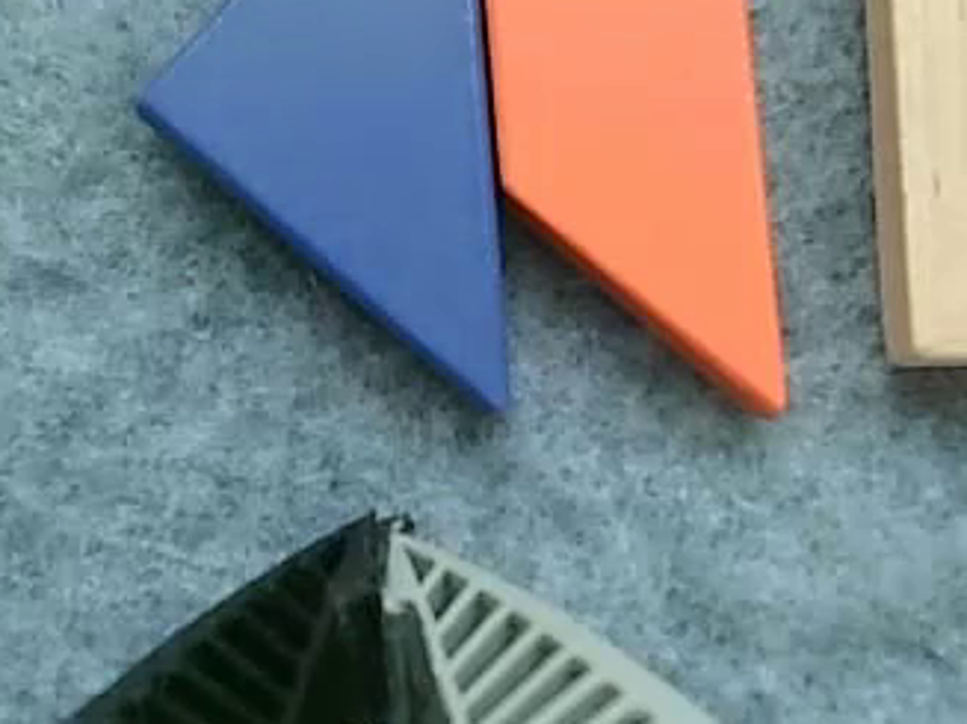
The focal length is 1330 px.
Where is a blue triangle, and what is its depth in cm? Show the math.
Position in the image: (329, 96)
Edge pixels: (140, 109), (485, 82)
Span in the image = sqrt((485 - 140)**2 + (109 - 82)**2) = 346 px
Real span ~ 3.3 cm
Depth = focal length * real span / span in the image = 1330 * 3.3 / 346 = 12.7 cm
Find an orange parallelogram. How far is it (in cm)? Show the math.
Position in the image: (619, 36)
Edge pixels: (492, 77), (751, 52)
Span in the image = sqrt((751 - 492)**2 + (77 - 52)**2) = 260 px
Real span ~ 2.5 cm
Depth = focal length * real span / span in the image = 1330 * 2.5 / 260 = 12.8 cm
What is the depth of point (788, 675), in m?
0.130
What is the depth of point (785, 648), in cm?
13.0
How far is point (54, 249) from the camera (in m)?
0.136
